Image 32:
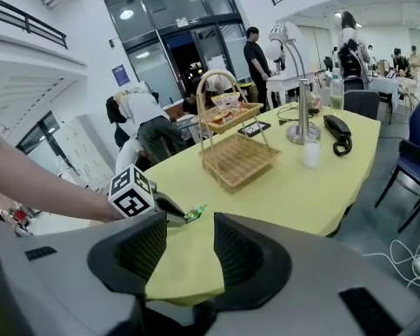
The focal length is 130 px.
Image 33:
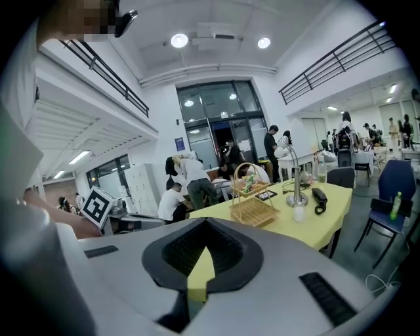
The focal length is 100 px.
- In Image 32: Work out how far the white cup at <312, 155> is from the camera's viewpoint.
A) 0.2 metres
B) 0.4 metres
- B
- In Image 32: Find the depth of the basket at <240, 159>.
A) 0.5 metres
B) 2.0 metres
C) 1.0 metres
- A
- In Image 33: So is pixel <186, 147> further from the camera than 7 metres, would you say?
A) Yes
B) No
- B
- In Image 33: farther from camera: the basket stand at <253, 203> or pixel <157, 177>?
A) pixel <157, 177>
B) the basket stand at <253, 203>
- A
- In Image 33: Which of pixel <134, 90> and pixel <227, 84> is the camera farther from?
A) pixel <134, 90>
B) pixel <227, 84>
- B
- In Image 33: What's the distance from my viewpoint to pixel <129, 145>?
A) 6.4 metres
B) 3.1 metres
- B
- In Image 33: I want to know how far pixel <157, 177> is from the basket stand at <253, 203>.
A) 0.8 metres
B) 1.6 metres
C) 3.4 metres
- C
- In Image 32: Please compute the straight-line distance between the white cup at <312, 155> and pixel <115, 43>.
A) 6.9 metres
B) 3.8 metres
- B
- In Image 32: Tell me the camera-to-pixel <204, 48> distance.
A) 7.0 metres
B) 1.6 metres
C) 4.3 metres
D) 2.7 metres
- D
